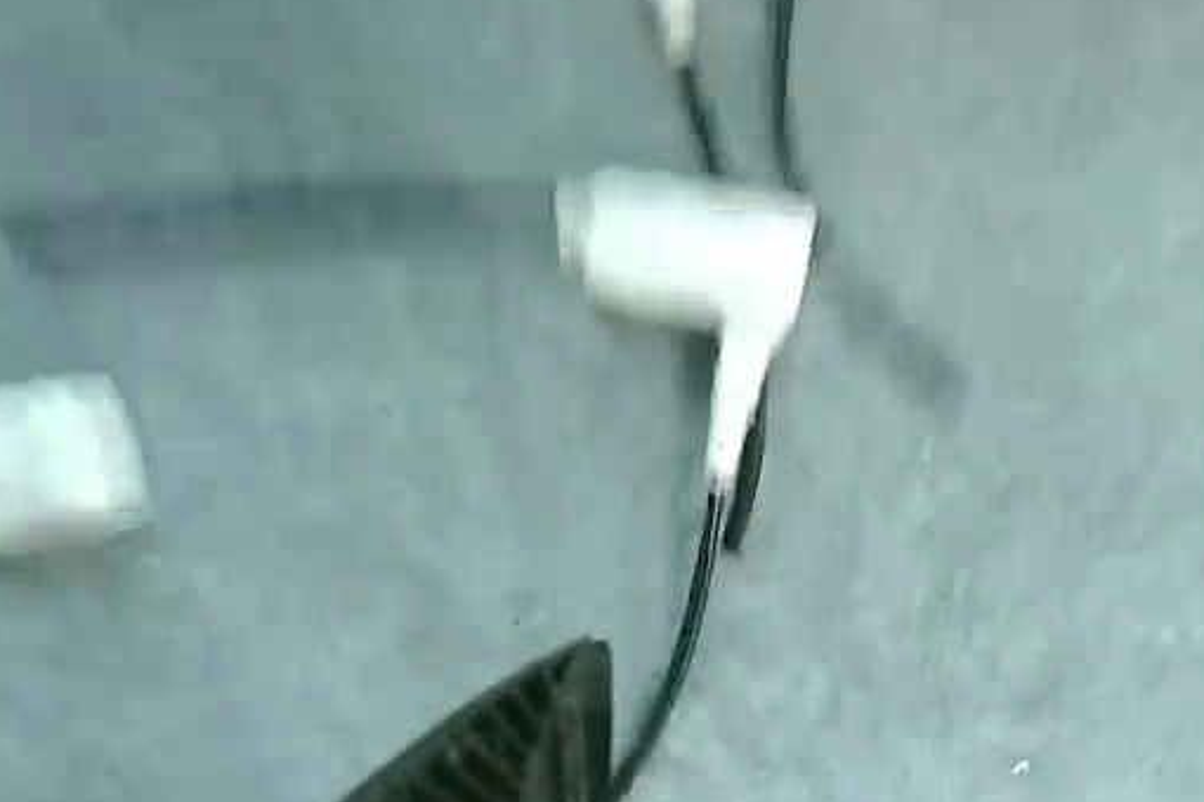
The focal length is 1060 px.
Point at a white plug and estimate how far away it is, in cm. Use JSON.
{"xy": [27, 468], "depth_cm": 23.7}
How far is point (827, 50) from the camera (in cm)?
25.4
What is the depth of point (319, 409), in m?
0.255
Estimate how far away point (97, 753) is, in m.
0.260
